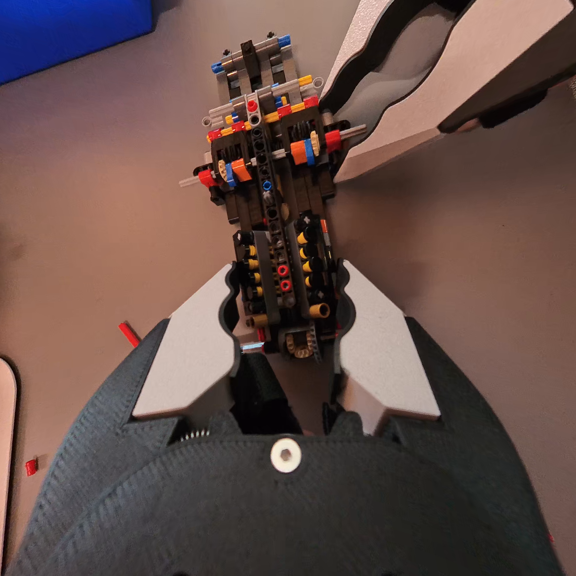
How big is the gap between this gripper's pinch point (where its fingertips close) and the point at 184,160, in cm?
11.8

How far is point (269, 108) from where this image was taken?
0.484 feet

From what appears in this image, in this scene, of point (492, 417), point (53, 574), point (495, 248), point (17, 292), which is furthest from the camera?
point (17, 292)

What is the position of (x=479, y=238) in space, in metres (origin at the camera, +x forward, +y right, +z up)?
(0.141, 0.112, 0.029)

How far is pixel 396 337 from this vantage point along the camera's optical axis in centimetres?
8.2

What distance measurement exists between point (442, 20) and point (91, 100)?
0.26 metres

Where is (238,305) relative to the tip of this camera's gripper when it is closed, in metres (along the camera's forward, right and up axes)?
(0.015, -0.034, -0.028)

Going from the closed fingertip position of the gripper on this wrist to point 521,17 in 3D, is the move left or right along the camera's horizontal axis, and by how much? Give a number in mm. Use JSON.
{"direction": "right", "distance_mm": 75}

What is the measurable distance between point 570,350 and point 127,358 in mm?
207

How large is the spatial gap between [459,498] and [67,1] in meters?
0.33

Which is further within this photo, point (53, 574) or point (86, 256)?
point (86, 256)

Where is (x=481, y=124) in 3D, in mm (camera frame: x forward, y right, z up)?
(113, 90, 76)

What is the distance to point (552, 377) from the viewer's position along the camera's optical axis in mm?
129

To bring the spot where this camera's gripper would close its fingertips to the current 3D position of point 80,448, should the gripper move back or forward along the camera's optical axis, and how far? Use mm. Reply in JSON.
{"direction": "back", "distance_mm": 98}

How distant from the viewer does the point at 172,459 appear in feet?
0.16

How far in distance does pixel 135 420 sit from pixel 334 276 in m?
0.11

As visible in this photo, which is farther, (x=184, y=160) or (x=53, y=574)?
(x=184, y=160)

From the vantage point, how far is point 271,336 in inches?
5.45

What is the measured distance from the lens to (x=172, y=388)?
0.07m

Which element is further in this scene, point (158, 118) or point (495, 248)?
point (158, 118)

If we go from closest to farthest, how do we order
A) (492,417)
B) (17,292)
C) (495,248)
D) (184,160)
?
(492,417) < (495,248) < (184,160) < (17,292)

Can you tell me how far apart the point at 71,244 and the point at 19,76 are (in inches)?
6.89

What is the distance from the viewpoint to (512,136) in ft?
0.47

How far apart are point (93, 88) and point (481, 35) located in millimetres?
278

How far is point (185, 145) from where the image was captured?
0.609ft

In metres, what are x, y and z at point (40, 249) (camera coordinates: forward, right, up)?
(0.205, -0.209, 0.032)

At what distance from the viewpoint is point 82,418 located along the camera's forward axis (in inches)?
2.34
